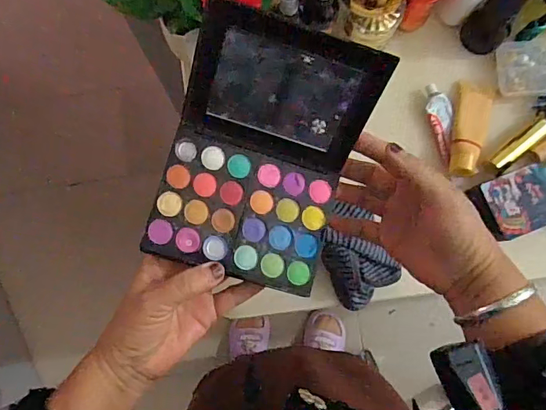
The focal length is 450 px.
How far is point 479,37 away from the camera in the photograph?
0.568 metres

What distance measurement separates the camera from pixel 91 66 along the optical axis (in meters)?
1.940

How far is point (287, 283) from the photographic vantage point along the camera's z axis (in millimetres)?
366

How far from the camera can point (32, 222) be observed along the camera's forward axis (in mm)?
1589

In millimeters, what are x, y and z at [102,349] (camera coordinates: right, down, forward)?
(-135, 115, 346)

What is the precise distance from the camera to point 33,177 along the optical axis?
1.636 metres

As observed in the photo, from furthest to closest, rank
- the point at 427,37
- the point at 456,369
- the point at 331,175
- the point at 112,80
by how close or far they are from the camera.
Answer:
the point at 112,80 > the point at 427,37 > the point at 331,175 > the point at 456,369

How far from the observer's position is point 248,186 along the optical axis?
371mm

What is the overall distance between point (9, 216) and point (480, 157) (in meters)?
1.514

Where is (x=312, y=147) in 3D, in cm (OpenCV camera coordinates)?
(3.1, -4.7, 37.2)

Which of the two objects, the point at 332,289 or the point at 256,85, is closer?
the point at 256,85

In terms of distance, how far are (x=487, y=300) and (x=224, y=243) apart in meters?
0.202

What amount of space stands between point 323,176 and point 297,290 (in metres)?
0.096

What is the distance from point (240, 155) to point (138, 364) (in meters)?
0.185

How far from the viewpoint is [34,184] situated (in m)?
1.599

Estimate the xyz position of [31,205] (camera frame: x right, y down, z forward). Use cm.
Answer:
(-87.9, 0.0, 158.3)

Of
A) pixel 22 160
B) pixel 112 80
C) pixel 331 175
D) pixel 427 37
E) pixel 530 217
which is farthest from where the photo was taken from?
pixel 112 80

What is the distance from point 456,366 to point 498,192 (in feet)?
0.868

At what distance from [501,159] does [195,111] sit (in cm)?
37.5

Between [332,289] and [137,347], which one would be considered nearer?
[137,347]

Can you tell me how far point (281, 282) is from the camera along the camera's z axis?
1.196 ft

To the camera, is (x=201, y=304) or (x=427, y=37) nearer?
(x=201, y=304)

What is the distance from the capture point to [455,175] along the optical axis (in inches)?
21.57
